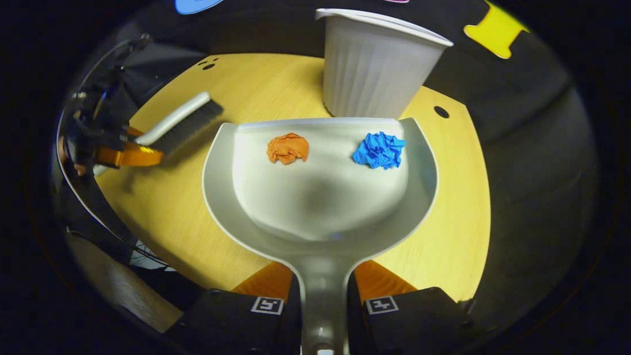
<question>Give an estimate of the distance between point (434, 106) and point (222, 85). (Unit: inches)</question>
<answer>~23.9 inches</answer>
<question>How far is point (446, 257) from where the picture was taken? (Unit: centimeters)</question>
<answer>Looks like 22.0 centimeters.</answer>
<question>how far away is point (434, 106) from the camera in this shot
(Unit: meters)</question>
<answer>It's 0.391 meters away.</answer>
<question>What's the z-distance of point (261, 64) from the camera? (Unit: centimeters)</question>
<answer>Around 46.9 centimeters.</answer>
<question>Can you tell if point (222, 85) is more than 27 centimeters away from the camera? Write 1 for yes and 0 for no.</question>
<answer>1</answer>
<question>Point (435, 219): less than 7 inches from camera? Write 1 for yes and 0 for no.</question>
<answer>0</answer>
